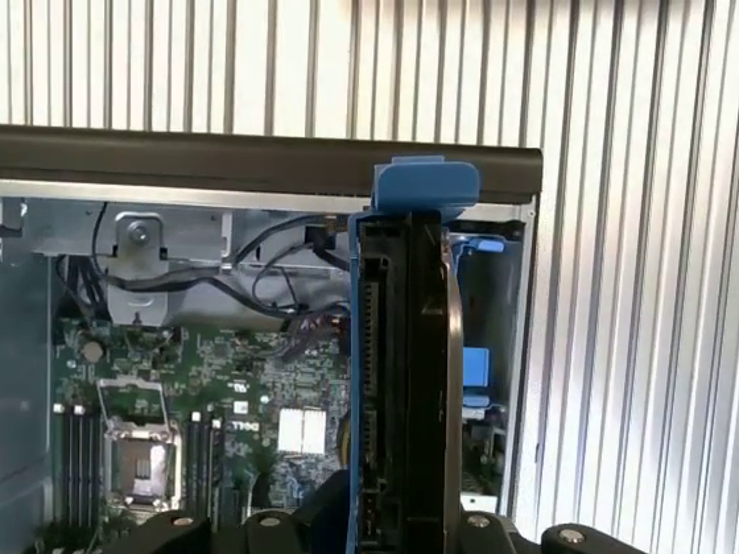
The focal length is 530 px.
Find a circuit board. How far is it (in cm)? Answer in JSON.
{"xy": [218, 376], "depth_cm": 49.7}
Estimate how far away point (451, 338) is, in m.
0.112
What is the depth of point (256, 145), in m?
0.324
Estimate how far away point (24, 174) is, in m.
0.333
